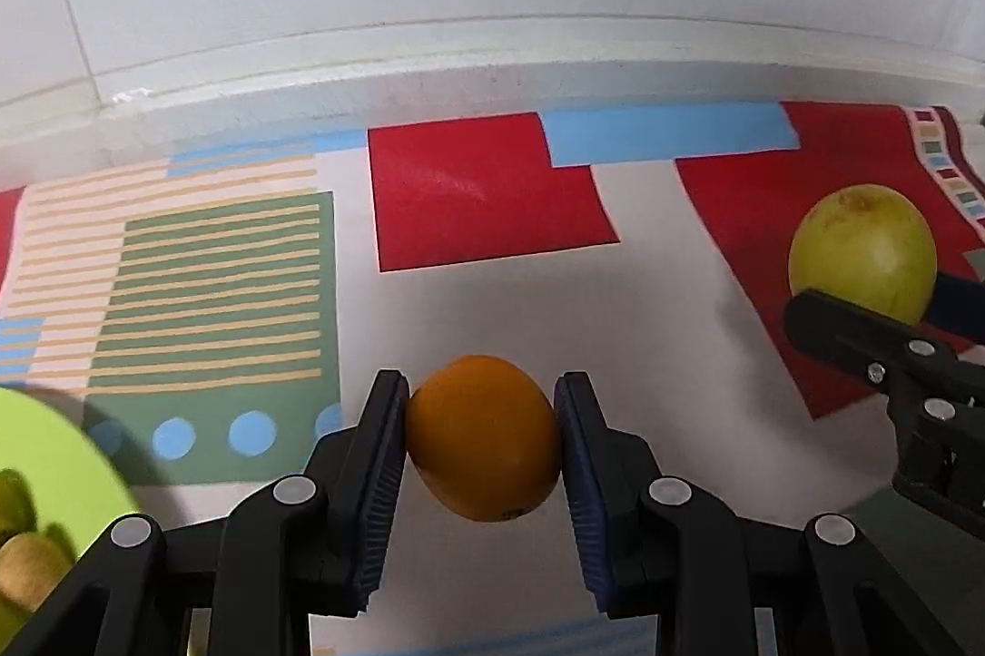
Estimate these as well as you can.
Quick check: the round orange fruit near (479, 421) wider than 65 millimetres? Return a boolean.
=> False
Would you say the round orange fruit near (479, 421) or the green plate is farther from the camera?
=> The green plate.
